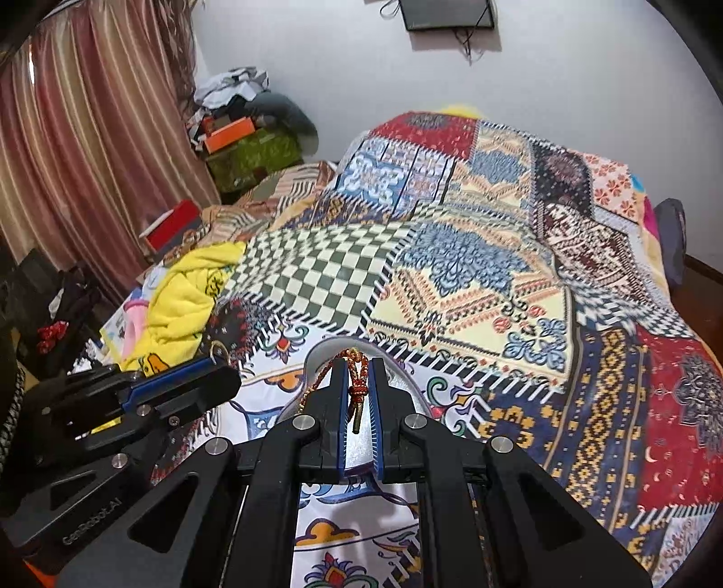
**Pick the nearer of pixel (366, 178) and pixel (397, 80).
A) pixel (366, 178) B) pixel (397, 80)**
A) pixel (366, 178)

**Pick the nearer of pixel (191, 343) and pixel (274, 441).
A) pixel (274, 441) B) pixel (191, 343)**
A) pixel (274, 441)

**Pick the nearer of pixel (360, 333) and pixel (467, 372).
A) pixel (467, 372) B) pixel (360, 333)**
A) pixel (467, 372)

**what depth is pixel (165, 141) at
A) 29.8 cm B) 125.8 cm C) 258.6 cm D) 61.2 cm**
B) 125.8 cm

